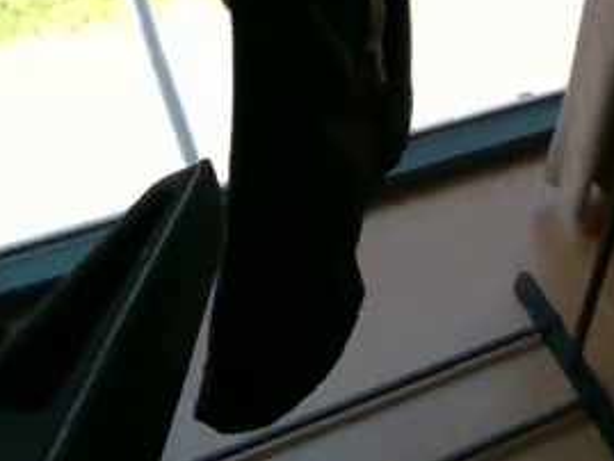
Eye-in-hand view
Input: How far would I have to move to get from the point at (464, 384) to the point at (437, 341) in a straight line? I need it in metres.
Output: Close to 0.11 metres.
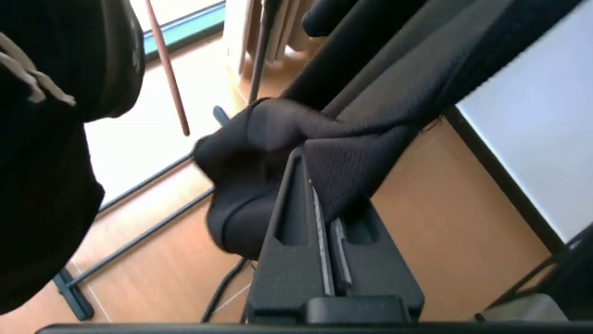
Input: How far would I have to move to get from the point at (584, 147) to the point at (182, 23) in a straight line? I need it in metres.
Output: Close to 1.68 metres.
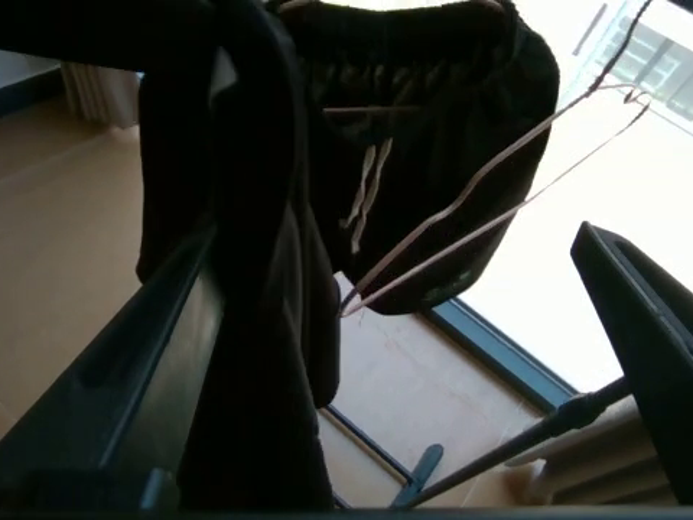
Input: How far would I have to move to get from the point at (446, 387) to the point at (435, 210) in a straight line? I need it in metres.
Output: Close to 0.95 metres.
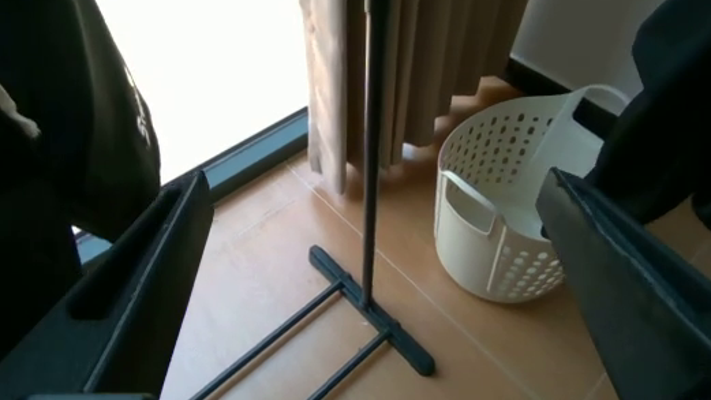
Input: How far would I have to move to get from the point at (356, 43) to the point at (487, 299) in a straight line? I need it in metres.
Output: Close to 0.68 metres.
